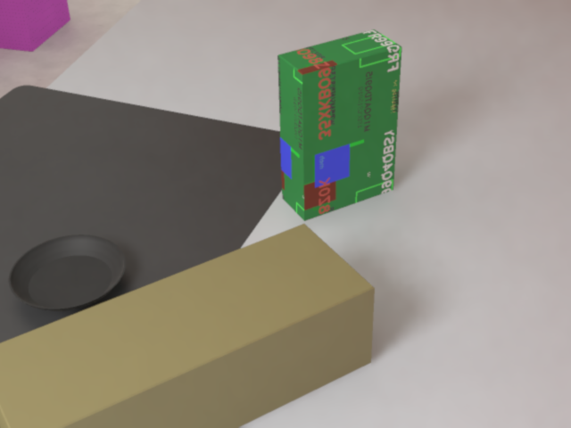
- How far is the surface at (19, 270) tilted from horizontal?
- About 50°
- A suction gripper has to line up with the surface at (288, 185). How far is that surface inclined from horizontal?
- About 90°
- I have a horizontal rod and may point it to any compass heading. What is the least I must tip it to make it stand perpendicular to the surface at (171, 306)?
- About 90°
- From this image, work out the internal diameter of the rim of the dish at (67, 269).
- About 7.7 centimeters
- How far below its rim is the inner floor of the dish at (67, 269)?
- About 1.0 centimeters
